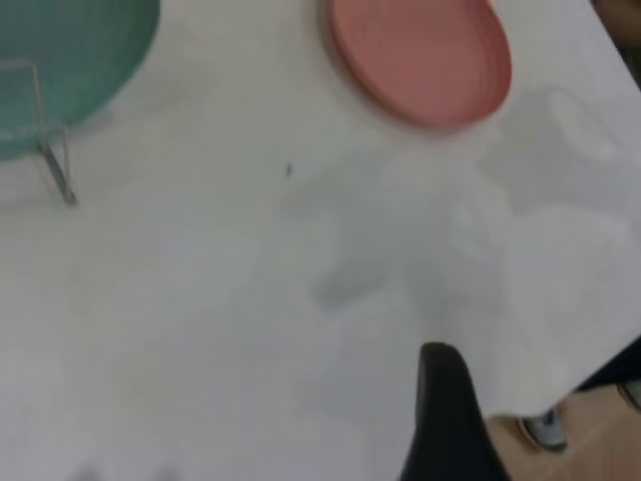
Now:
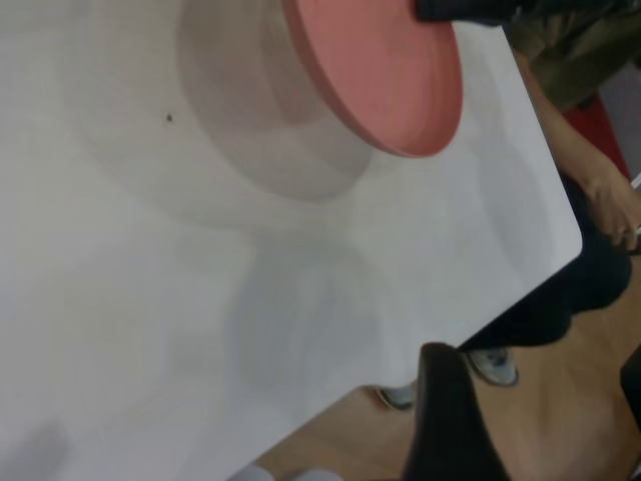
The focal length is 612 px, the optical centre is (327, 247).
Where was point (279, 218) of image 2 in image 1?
[398, 254]
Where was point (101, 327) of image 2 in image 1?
[246, 363]
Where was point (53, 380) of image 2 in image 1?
[210, 411]
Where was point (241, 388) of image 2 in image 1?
[375, 417]
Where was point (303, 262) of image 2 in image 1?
[425, 293]
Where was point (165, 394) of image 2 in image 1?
[306, 423]
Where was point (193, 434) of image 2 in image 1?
[334, 461]
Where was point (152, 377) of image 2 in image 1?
[293, 407]
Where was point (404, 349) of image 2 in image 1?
[537, 375]
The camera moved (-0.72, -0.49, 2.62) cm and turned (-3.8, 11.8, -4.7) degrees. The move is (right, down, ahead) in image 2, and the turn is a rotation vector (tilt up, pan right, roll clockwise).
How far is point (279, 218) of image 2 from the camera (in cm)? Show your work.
Match in image 1: (398, 254)
Lens distortion: small
Without the rotation = (398, 254) rotated by (3.8, -11.8, 4.7) degrees = (272, 214)
Parallax in x = 272 - 279 = -7 px, too small to triangulate
Depth: about 46.6 cm
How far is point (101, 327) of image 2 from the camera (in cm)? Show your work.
Match in image 1: (246, 363)
Lens distortion: small
Without the rotation = (246, 363) rotated by (3.8, -11.8, 4.7) degrees = (106, 314)
Parallax in y = 314 - 327 = -13 px
Pixels from centre = 314 - 247 = 67 px
Depth = (focal length * move down - pixels from centre * move ahead) / parallax = (612 * (-0.49) - 67 * 2.62) / (-13) = (-299.88 - 175.54) / (-13) = -475.42 / (-13) = 36.6 cm
